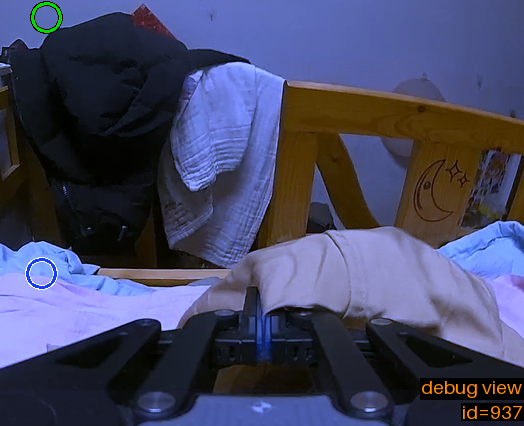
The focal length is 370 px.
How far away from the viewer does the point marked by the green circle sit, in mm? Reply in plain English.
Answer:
Its depth is about 1545mm.
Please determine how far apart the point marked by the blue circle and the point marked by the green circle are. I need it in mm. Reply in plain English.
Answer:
About 1917mm.
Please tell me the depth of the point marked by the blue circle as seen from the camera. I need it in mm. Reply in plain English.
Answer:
It's roughly 346mm from the lens.
